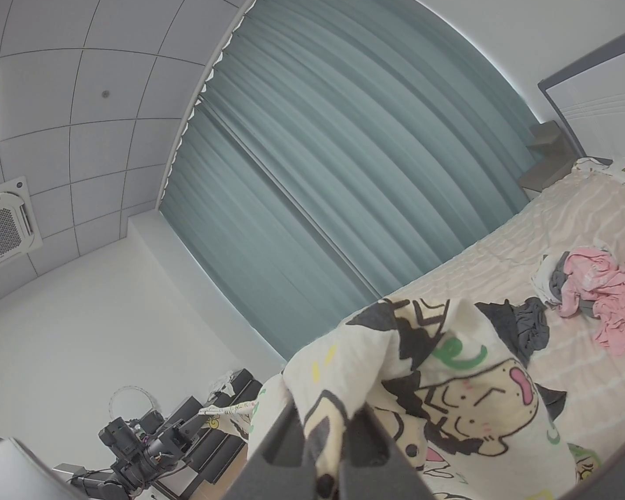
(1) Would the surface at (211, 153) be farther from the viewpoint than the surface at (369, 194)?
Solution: Yes.
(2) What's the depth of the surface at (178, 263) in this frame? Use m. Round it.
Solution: 2.7 metres.
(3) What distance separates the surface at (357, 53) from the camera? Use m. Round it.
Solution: 1.2 metres.
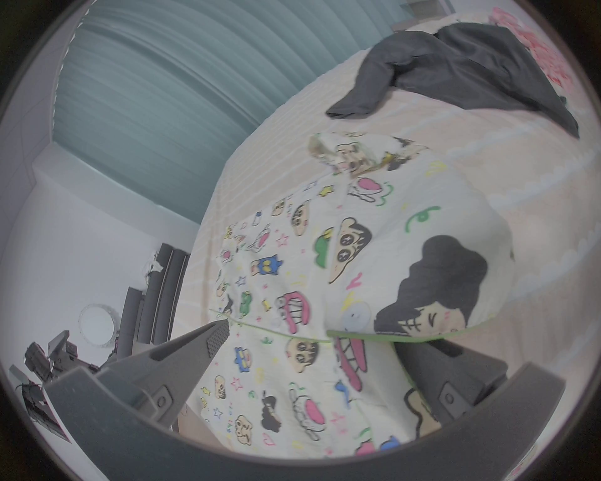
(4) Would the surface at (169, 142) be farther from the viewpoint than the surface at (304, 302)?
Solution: Yes.
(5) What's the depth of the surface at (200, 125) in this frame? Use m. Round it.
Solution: 1.1 metres.
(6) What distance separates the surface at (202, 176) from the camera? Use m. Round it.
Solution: 1.5 metres.
